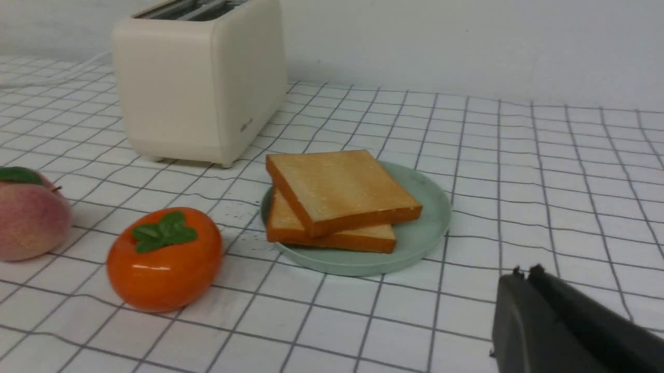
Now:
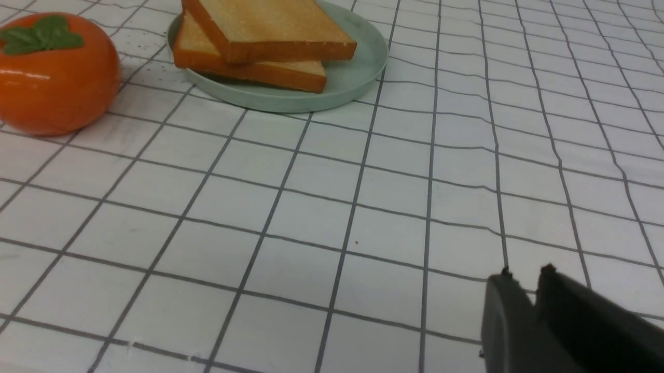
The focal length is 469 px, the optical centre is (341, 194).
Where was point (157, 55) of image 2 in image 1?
[250, 224]
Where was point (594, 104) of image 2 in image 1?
[662, 249]
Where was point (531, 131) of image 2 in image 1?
[599, 284]
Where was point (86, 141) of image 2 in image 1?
[191, 314]
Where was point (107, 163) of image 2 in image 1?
[208, 337]
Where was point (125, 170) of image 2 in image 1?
[223, 344]
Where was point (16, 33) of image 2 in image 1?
[144, 229]
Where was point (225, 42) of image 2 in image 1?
[309, 221]
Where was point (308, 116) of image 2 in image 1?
[380, 277]
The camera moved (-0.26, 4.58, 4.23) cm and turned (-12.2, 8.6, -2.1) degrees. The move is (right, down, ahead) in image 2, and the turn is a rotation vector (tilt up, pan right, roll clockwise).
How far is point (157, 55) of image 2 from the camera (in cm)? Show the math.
Same point in image 1: (250, 224)
Lens distortion: small
Corrected for the turn = (250, 224) rotated by (12.2, -8.6, 2.1) degrees = (173, 118)
Disparity in y = 118 - 55 = 63 px
Pixels from centre = 118 - 194 = -76 px
Depth = (focal length * move down - pixels from centre * move ahead) / disparity = (469 * 4.58 - (-76) * 4.23) / 63 = (2148.02 - (-321.48)) / 63 = 2469.5 / 63 = 39.2 cm
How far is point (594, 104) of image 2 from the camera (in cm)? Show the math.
Same point in image 1: (662, 249)
Lens distortion: small
Corrected for the turn = (662, 249) rotated by (12.2, -8.6, 2.1) degrees = (566, 158)
Disparity in y = 158 - 104 = 54 px
Pixels from centre = 158 - 194 = -36 px
Depth = (focal length * move down - pixels from centre * move ahead) / disparity = (469 * 4.58 - (-36) * 4.23) / 54 = (2148.02 - (-152.28)) / 54 = 2300.3 / 54 = 42.6 cm
